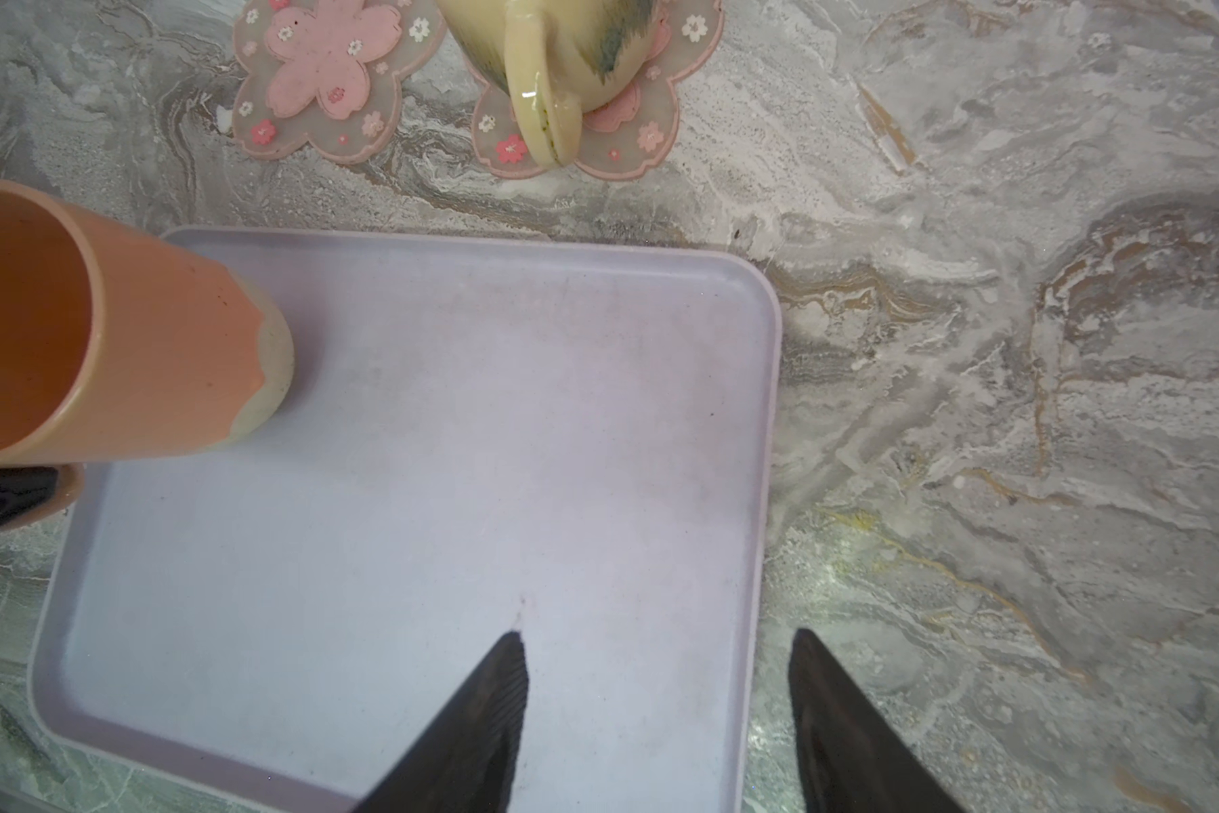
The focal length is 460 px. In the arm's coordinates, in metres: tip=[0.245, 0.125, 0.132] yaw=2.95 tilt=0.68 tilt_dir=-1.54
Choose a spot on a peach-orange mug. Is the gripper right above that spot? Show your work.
Peach-orange mug: pixel (161, 337)
Spot straight below the gripper: (693, 565)
Offset right in the image: about -0.196 m
Offset up in the image: about 0.085 m
Image right, in the arm's axes = (cos(yaw), sin(yaw)) = (cos(2.95), sin(2.95)) = (-0.982, 0.190)
Image up, in the arm's axes = (-sin(yaw), cos(yaw)) = (-0.190, -0.982)
Move = offset right * image right + offset up * image up = -0.196 * (-0.982, 0.190) + 0.085 * (-0.190, -0.982) = (0.176, -0.121) m
Target = tip + move = (0.245, 0.125) + (0.176, -0.121) = (0.421, 0.004) m
Length of the move = sqrt(0.176^2 + (-0.121)^2) = 0.214 m
Lined up (within 0.02 m)? 0.214 >= 0.02, so no
